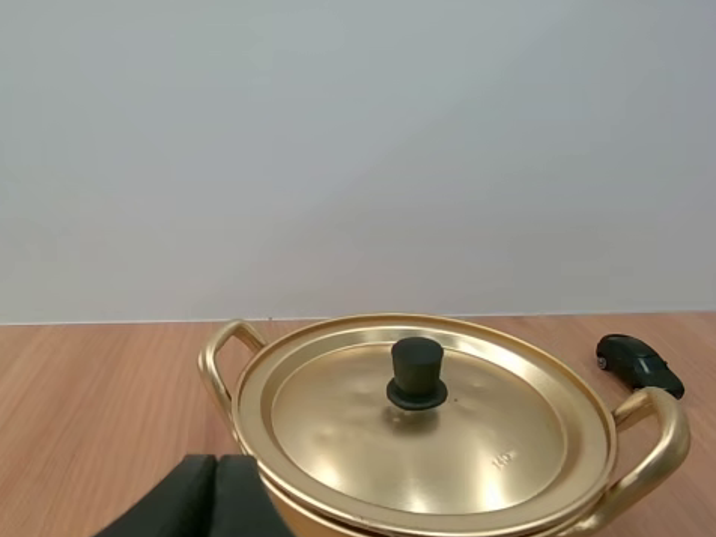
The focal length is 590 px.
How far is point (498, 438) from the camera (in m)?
0.247
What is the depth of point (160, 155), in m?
0.440
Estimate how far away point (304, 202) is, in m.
0.459
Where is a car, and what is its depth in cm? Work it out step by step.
Location: (640, 364)
Endpoints: (600, 339), (681, 397)
Apparent size = sqrt((681 - 600)**2 + (397 - 339)**2) = 100 px
Physical size ~ 6.4 cm
Distance = focal length * physical size / apparent size = 590 * 6.4 / 100 = 37.8 cm
